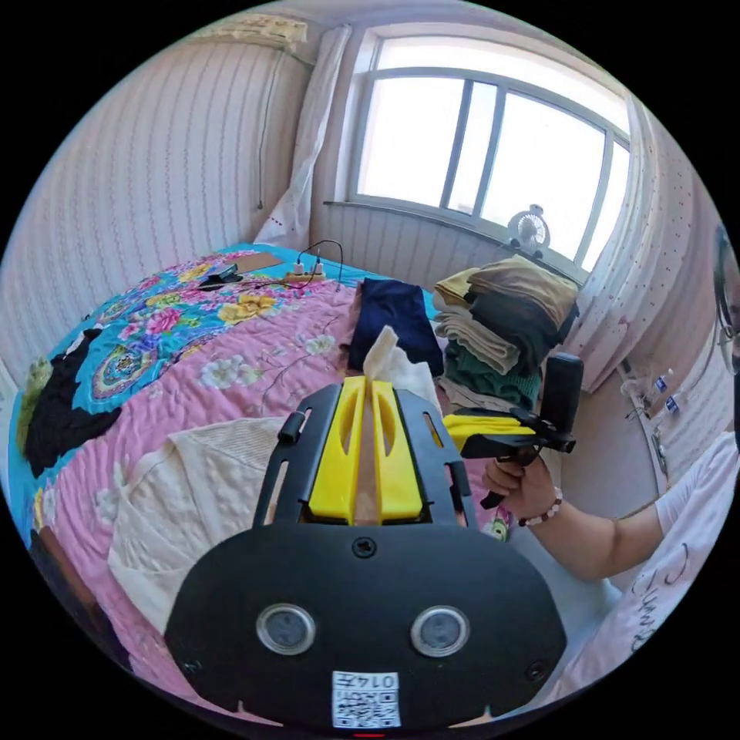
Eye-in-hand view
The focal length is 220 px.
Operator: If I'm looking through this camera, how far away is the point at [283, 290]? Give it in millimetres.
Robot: 864
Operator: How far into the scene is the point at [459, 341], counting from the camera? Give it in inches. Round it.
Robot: 22
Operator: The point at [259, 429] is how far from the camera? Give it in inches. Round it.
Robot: 16
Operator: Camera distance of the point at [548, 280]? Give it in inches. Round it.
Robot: 15
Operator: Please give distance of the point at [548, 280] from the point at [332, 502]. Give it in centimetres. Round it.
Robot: 61
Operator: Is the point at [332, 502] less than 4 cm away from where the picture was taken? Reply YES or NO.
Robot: NO
